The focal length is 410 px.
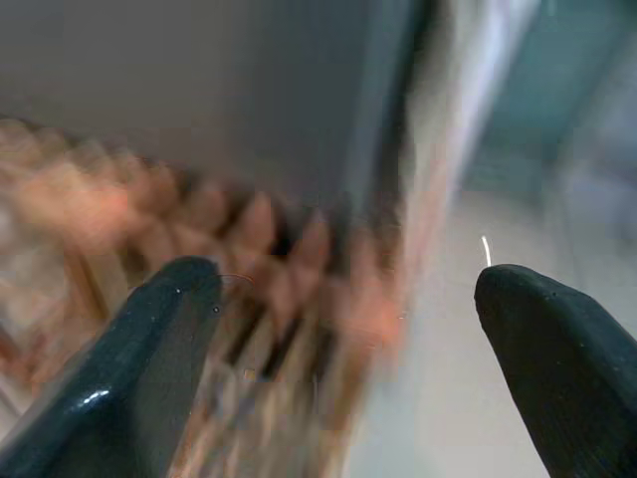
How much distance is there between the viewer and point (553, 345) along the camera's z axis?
0.238 feet

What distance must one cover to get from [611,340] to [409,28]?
6.91 inches

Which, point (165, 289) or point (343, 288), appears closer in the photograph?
point (165, 289)

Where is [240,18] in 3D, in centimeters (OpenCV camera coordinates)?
(-4.4, -12.3, 22.0)

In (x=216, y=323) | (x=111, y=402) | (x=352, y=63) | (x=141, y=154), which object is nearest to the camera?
(x=111, y=402)

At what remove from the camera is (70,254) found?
28.6 centimetres

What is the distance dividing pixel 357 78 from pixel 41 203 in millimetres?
229

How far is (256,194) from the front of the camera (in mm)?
306

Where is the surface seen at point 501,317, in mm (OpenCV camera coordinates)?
(41, 17, 92)

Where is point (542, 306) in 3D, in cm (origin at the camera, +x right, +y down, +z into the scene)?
(4.2, 1.2, 7.6)

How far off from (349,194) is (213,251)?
0.099m

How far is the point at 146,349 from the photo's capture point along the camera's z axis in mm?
62

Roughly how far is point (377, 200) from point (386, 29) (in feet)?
0.337

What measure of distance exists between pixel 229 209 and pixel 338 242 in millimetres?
85

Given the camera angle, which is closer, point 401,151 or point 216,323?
point 216,323

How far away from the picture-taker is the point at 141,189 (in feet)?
1.003

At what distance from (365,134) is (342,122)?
0.015 m

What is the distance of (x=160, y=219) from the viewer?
28.9 cm

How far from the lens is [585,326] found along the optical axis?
0.222 feet

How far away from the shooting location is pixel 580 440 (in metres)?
0.065

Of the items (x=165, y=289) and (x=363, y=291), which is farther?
(x=363, y=291)

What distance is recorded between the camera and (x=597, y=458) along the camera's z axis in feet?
0.206

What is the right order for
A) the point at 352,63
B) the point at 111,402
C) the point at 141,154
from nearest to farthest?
the point at 111,402
the point at 352,63
the point at 141,154
